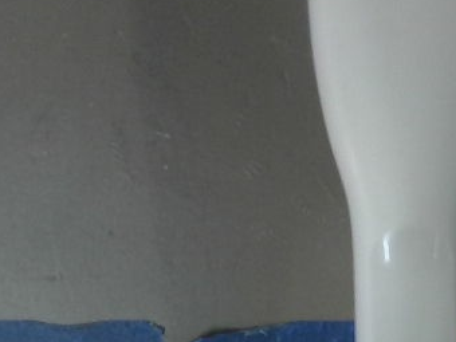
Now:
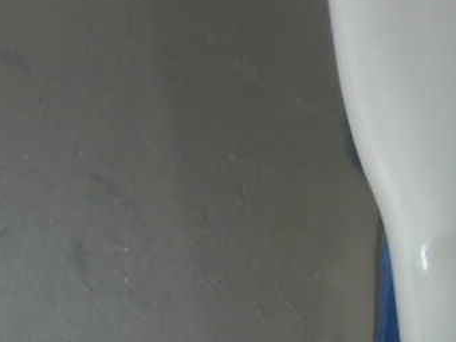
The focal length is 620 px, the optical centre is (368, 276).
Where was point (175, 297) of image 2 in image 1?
[215, 185]
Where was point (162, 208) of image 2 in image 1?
[203, 92]
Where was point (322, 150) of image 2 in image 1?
hidden
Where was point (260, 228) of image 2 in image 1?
[302, 115]
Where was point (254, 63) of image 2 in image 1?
out of view
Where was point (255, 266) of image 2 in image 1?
[296, 154]
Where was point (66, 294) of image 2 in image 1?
[107, 181]
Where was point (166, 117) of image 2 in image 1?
out of view
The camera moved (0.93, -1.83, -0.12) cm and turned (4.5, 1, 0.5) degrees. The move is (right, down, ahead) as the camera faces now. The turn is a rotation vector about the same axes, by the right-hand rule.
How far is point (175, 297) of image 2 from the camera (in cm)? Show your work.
Same point in image 1: (215, 185)
Lens distortion: small
Without the rotation = (215, 185) rotated by (-4.5, -1, -0.5) degrees = (204, 235)
Disparity in y = 235 - 297 = -62 px
Pixels from centre = 235 - 276 = -41 px
Depth = (focal length * move down - pixels from centre * move ahead) / disparity = (620 * (-1.83) - (-41) * (-0.12)) / (-62) = (-1134.6 - 4.92) / (-62) = -1139.52 / (-62) = 18.4 cm
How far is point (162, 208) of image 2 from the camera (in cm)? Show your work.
Same point in image 1: (203, 92)
Lens distortion: small
Without the rotation = (203, 92) rotated by (-4.5, -1, -0.5) degrees = (193, 145)
Disparity in y = 145 - 208 = -63 px
Pixels from centre = 145 - 276 = -131 px
Depth = (focal length * move down - pixels from centre * move ahead) / disparity = (620 * (-1.83) - (-131) * (-0.12)) / (-63) = (-1134.6 - 15.72) / (-63) = -1150.32 / (-63) = 18.3 cm
